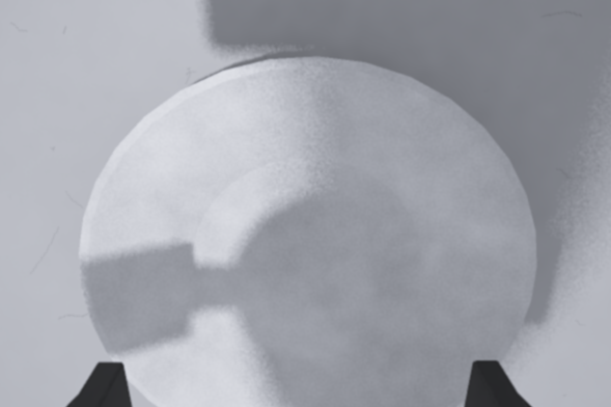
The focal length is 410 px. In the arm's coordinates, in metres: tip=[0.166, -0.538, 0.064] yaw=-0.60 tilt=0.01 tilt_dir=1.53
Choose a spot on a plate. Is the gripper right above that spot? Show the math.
Plate: pixel (307, 254)
Spot straight below the gripper: (299, 254)
Error right in the image ~ 0.003 m
Error up in the image ~ -0.001 m
Image right, in the arm's axes = (cos(yaw), sin(yaw)) = (cos(-0.60), sin(-0.60)) = (0.825, -0.565)
Image up, in the arm's axes = (-sin(yaw), cos(yaw)) = (0.565, 0.825)
Move = error right * image right + error up * image up = 0.003 * (0.825, -0.565) + (-0.001) * (0.565, 0.825) = (0.002, -0.003) m
Target = tip + move = (0.166, -0.538) + (0.002, -0.003) = (0.168, -0.541) m
Length of the move = sqrt(0.002**2 + (-0.003)**2) = 0.004 m
Lined up (within 0.02 m)? 0.004 < 0.02, so yes
